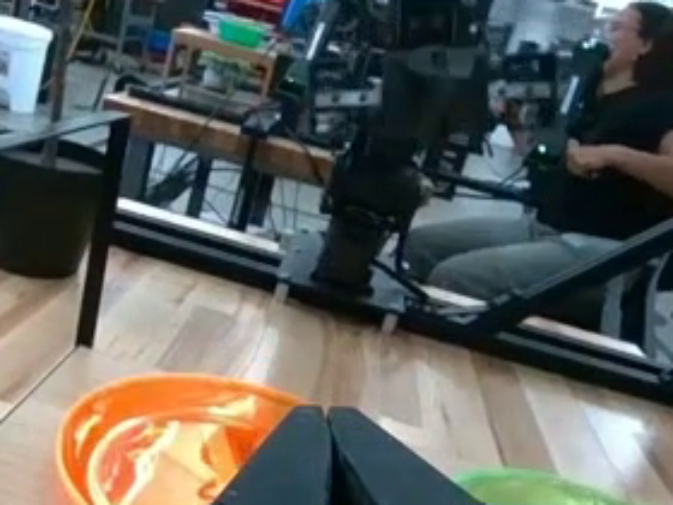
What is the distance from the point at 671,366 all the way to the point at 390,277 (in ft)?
0.972

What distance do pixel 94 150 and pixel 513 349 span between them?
442mm

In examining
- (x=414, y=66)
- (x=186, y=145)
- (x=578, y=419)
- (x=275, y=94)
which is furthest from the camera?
(x=275, y=94)

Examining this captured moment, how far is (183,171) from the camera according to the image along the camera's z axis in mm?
2272

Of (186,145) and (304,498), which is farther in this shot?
(186,145)

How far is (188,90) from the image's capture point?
208.8cm

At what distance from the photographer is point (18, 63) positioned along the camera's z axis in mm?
4598

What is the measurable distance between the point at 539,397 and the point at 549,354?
0.081 meters

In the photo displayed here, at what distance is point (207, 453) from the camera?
14.37 inches

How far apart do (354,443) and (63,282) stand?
1.958 ft

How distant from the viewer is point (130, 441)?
0.349 meters

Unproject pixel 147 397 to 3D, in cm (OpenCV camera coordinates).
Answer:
(-9.5, 7.3, 37.9)

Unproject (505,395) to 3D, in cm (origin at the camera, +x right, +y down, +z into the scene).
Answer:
(14.6, 12.6, 69.0)

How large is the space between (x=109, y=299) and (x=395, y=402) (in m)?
0.249

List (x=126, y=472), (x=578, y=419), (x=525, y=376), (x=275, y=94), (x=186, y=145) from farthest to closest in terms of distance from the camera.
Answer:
(x=275, y=94)
(x=186, y=145)
(x=525, y=376)
(x=578, y=419)
(x=126, y=472)

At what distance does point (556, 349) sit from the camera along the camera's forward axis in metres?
0.788

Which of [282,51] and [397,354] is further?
[282,51]

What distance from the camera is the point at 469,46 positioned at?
60.9 centimetres

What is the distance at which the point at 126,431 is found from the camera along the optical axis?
354 millimetres

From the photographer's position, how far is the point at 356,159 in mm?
725

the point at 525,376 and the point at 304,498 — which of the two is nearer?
the point at 304,498

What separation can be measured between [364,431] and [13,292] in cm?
56.4

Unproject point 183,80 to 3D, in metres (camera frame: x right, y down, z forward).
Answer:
(-0.413, -0.459, 2.091)
